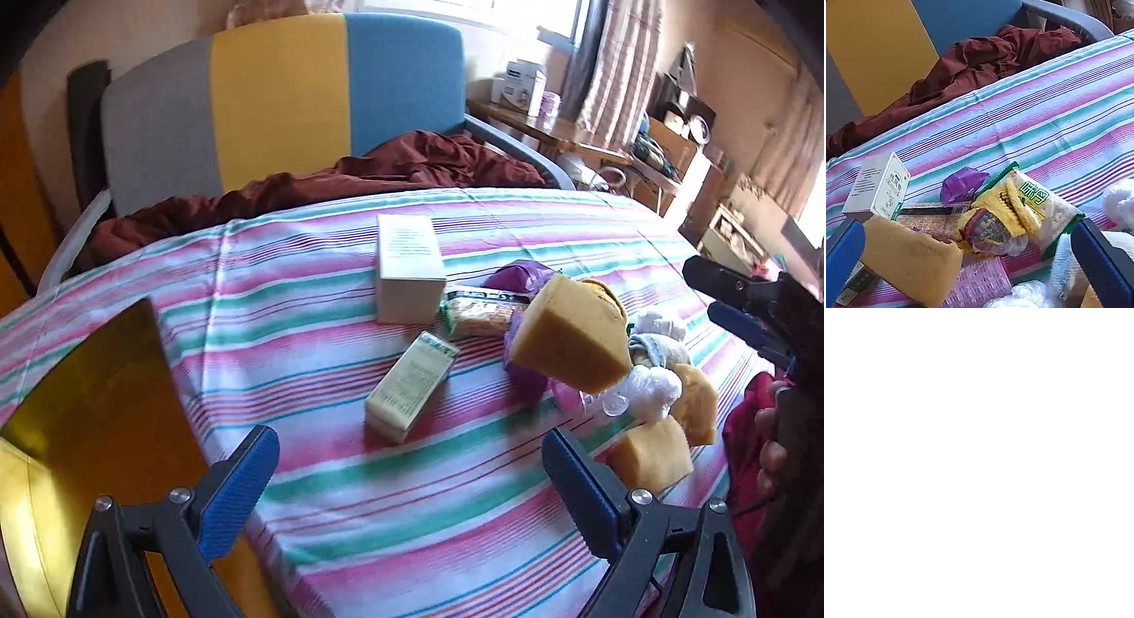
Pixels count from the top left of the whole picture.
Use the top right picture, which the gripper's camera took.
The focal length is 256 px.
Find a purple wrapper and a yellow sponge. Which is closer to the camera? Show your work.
Purple wrapper: at (965, 182), depth: about 26.7 cm
Yellow sponge: at (910, 260), depth: about 16.3 cm
Comparison: 16.3 < 26.7
Closer: yellow sponge
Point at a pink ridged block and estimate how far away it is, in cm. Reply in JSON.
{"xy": [979, 278], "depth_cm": 18.5}
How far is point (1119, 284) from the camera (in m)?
0.062
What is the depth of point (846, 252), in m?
0.087
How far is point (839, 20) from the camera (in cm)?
81.4
